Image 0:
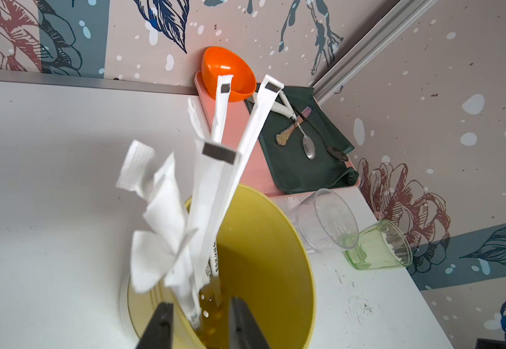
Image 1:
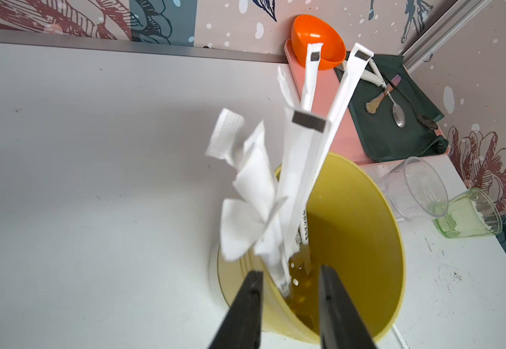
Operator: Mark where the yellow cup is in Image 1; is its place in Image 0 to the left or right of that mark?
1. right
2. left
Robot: 2.
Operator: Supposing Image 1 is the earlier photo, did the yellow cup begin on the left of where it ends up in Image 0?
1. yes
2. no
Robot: 2.
